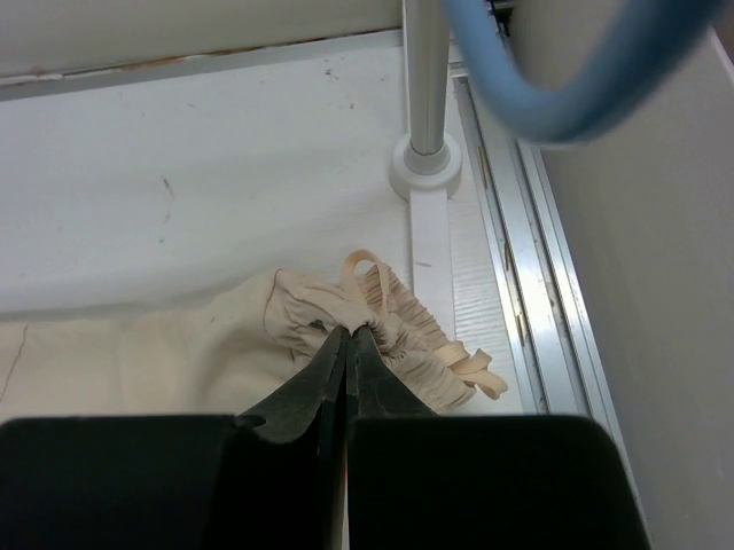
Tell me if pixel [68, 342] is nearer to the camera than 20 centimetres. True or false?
false
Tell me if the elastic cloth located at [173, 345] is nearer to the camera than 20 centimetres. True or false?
false
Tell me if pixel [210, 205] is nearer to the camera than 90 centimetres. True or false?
true
